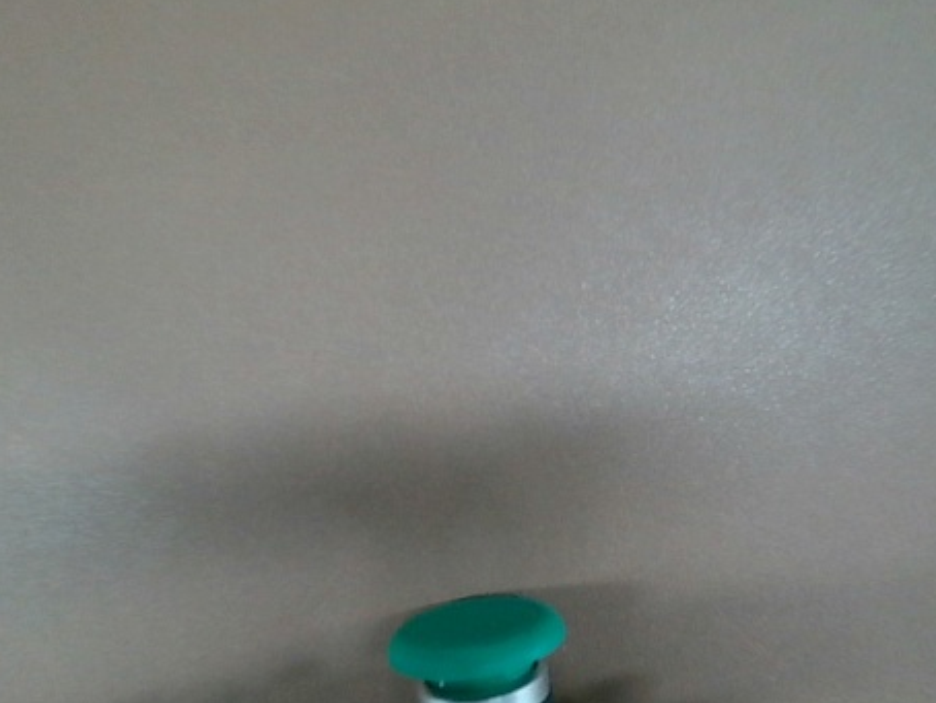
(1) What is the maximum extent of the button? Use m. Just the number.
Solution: 0.038
